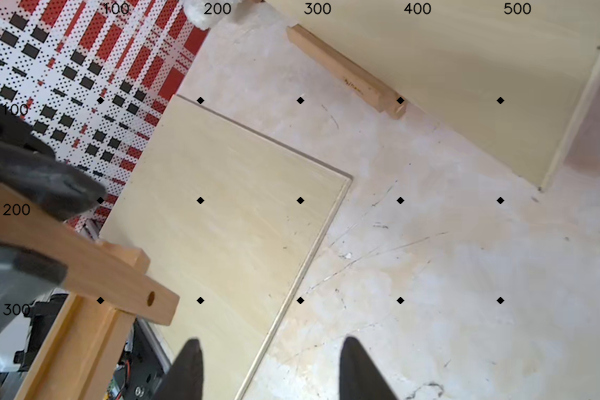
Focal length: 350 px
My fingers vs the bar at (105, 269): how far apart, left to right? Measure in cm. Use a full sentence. Measured sideways from the fingers, the position of the bar at (105, 269) is 7.2 centimetres to the left.
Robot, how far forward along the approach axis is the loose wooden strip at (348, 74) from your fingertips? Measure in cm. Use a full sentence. The axial distance from the jaws to the loose wooden strip at (348, 74) is 32.2 centimetres.
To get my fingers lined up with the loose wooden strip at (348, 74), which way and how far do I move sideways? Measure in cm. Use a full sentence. Centering the tool tip on the loose wooden strip at (348, 74) calls for a sideways translation of 8.9 centimetres to the right.
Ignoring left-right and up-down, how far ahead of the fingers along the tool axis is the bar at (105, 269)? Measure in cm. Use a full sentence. The bar at (105, 269) lies ahead of the gripper tips, along the gripper axis, by 5.8 centimetres.
